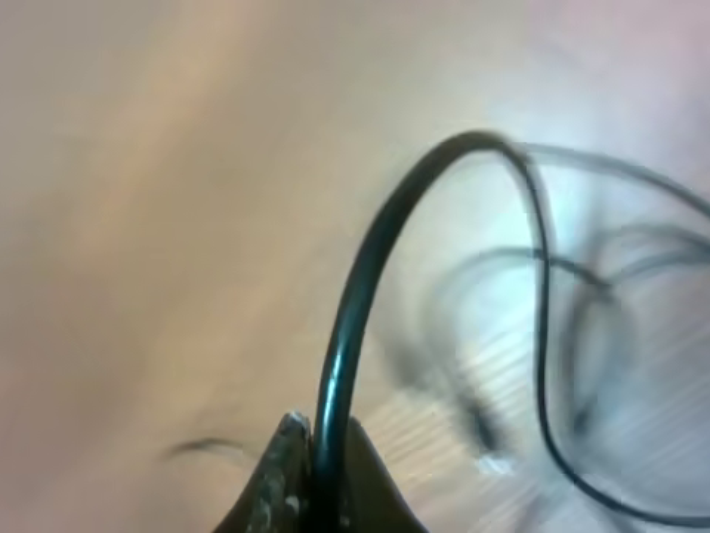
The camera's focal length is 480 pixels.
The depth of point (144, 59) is 0.401 m.
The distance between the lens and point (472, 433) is 0.296 m.
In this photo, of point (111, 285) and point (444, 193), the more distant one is point (111, 285).
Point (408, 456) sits 0.315 m from the camera.
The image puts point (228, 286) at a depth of 0.374 m.
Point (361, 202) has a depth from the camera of 0.319 m.
